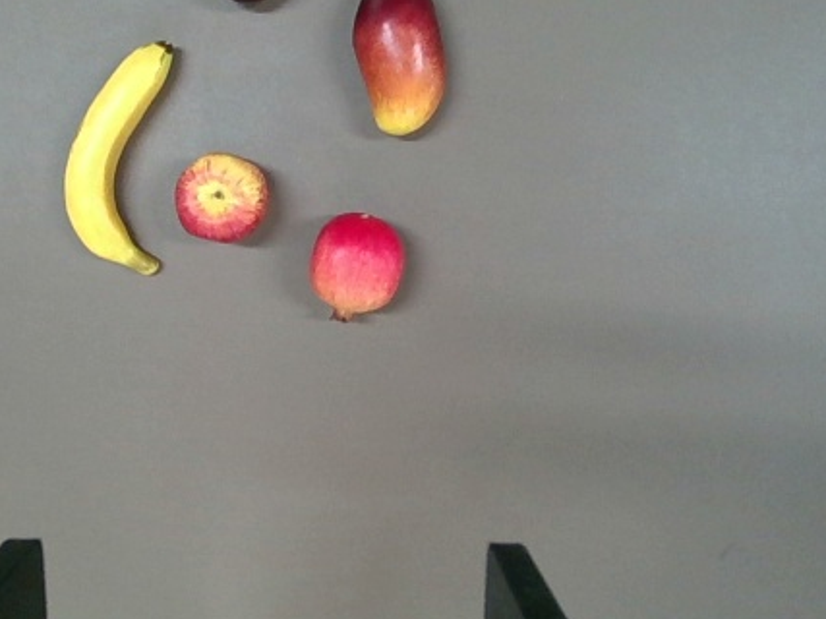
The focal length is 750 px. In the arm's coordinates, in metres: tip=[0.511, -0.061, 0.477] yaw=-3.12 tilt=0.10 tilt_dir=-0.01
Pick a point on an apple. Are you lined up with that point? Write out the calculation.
Apple: at (221, 188)
Going straight down, the gripper lands at: (356, 322)
Gap right in the image ≈ -0.099 m
Gap up in the image ≈ 0.112 m
Image right, in the arm's axes = (cos(yaw), sin(yaw)) = (cos(-3.12), sin(-3.12)) = (-1.000, -0.022)
Image up, in the arm's axes = (-sin(yaw), cos(yaw)) = (0.022, -1.000)
Move = gap right · image right + gap up · image up = -0.099 · (-1.000, -0.022) + 0.112 · (0.022, -1.000) = (0.101, -0.110) m
Target = tip + move = (0.511, -0.061) + (0.101, -0.110) = (0.612, -0.171) m
Distance to move = √(0.101² + (-0.110)²) = 0.149 m
Lined up (within 0.02 m)? 0.149 ≥ 0.02, so no
